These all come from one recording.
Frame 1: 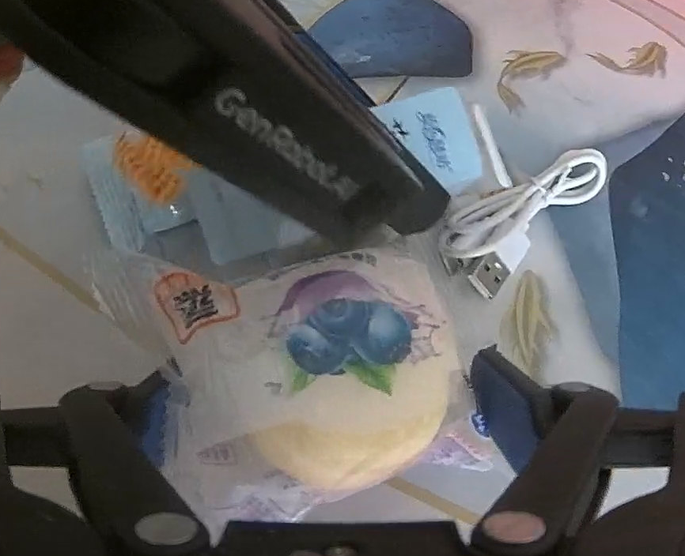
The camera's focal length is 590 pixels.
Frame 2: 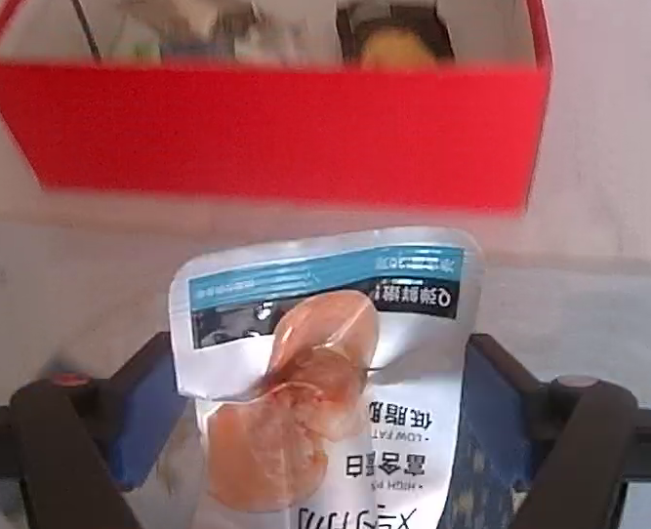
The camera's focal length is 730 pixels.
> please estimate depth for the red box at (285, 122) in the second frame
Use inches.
about 12.9 in
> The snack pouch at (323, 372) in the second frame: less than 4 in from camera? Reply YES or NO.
NO
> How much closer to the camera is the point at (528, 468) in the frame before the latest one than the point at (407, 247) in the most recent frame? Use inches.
2.9 in
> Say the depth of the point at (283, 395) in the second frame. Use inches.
about 5.6 in
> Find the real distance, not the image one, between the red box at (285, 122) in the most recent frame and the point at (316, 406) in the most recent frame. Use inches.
about 8.2 in
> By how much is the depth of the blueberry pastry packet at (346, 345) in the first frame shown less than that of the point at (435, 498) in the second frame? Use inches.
1.1 in
